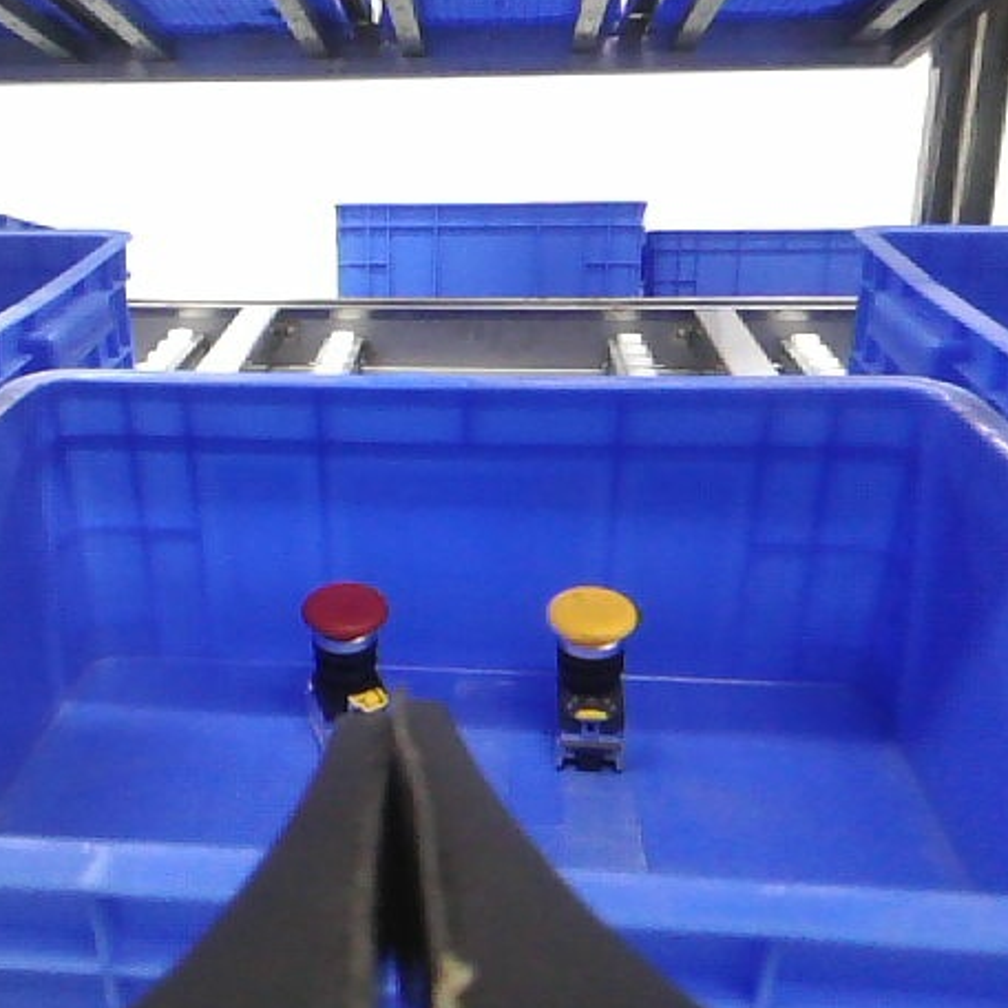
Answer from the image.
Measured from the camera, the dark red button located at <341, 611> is 48.3 cm away.
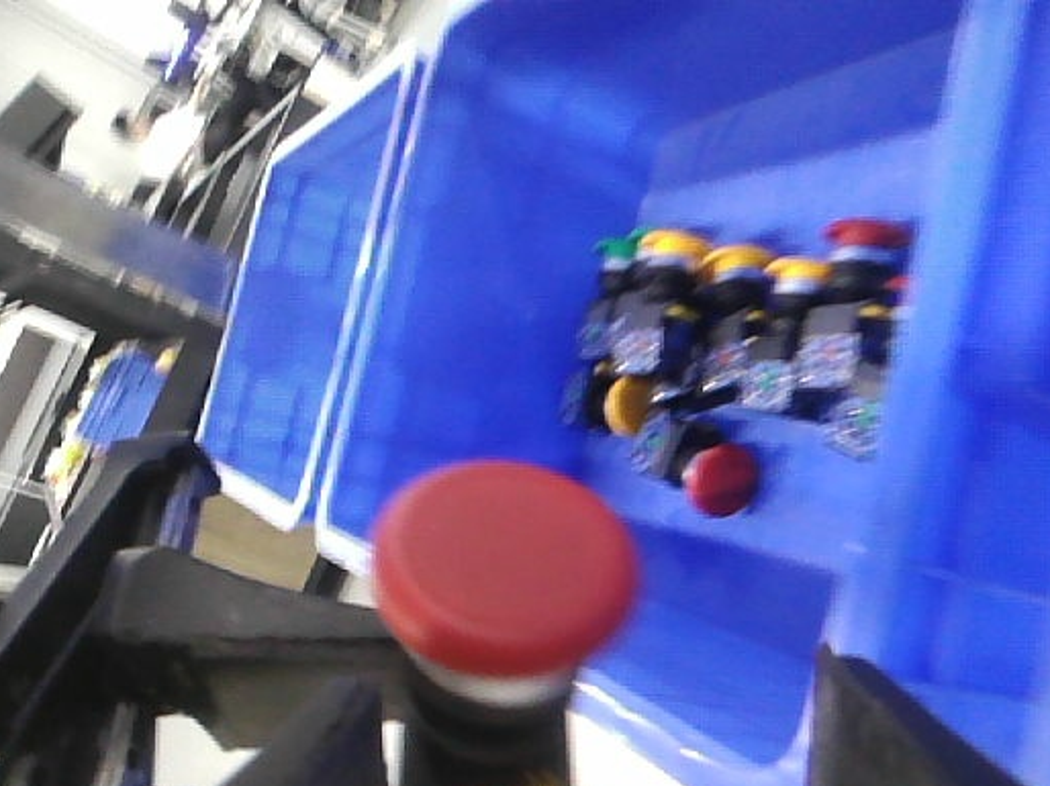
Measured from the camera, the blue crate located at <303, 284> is 100.0 cm away.
